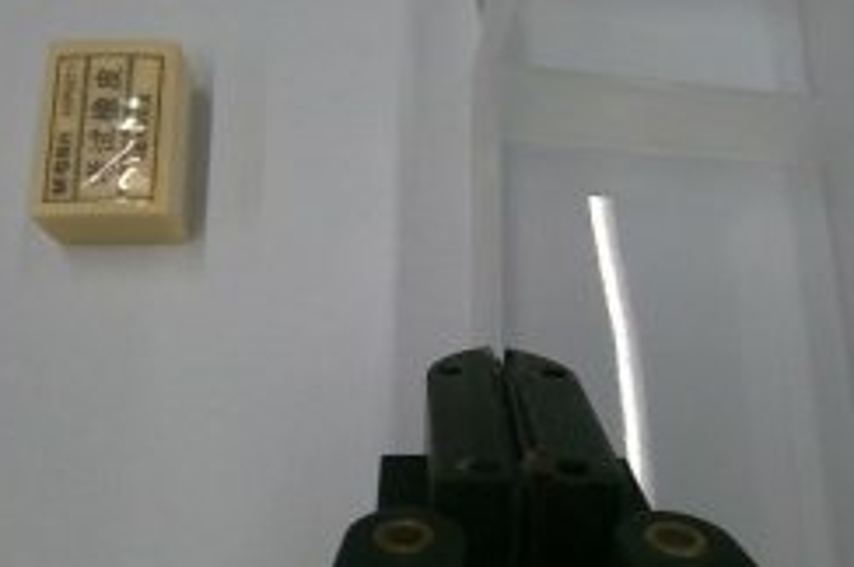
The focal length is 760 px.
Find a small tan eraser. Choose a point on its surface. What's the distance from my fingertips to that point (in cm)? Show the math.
Where the fingertips would meet: pixel (479, 401), depth ≈ 11.2 cm
Small tan eraser: pixel (113, 110), depth ≈ 12.6 cm
Forward = object depth − fingertip depth = 12.6 − 11.2 = 1.4 cm
Right of the fingertips ≈ -5.9 cm
Down from the fingertips ≈ -4.7 cm
Distance = √(forward² + right² + down²) = √(1.4² + (-5.9)² + (-4.7)²) = 7.7 cm
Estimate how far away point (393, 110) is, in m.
0.143
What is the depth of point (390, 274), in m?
0.134
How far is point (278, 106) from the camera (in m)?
0.141
